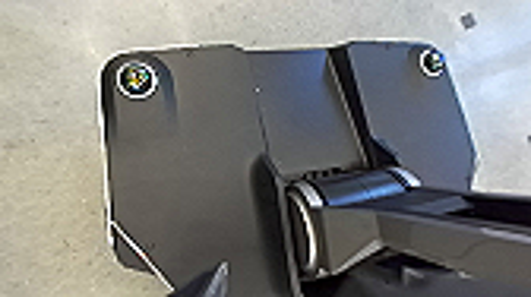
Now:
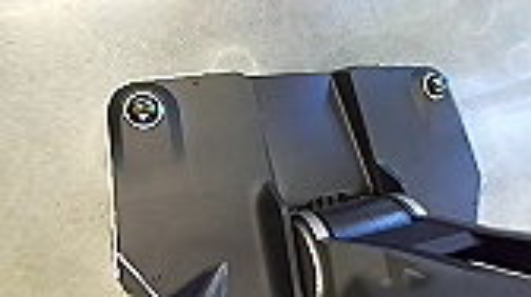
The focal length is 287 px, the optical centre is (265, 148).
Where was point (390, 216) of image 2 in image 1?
[384, 186]
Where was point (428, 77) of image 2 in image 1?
[424, 55]
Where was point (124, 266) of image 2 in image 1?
[118, 235]
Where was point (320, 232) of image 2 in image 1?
[314, 200]
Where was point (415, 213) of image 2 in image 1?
[409, 184]
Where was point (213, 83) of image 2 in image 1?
[208, 56]
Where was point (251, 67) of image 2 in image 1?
[248, 48]
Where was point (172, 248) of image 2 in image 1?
[166, 217]
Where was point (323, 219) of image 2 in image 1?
[317, 188]
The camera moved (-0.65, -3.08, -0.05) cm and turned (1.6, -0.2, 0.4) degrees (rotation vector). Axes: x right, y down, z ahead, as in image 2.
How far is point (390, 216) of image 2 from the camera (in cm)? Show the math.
Same point in image 1: (384, 186)
Lens distortion: small
Without the rotation = (384, 186) rotated by (-1.6, 0.2, -0.4) degrees = (386, 193)
Disparity in y = 193 - 216 = -23 px
Pixels from centre = 193 - 148 = 45 px
Depth = (focal length * move down - pixels from centre * move ahead) / disparity = (287 * (-3.08) - 45 * (-0.05)) / (-23) = (-883.96 - (-2.25)) / (-23) = -881.71 / (-23) = 38.3 cm
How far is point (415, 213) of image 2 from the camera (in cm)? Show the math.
Same point in image 1: (409, 184)
Lens distortion: small
Without the rotation = (409, 184) rotated by (-1.6, 0.2, -0.4) degrees = (411, 191)
Disparity in y = 191 - 213 = -22 px
Pixels from centre = 191 - 148 = 43 px
Depth = (focal length * move down - pixels from centre * move ahead) / disparity = (287 * (-3.08) - 43 * (-0.05)) / (-22) = (-883.96 - (-2.15)) / (-22) = -881.81 / (-22) = 40.1 cm
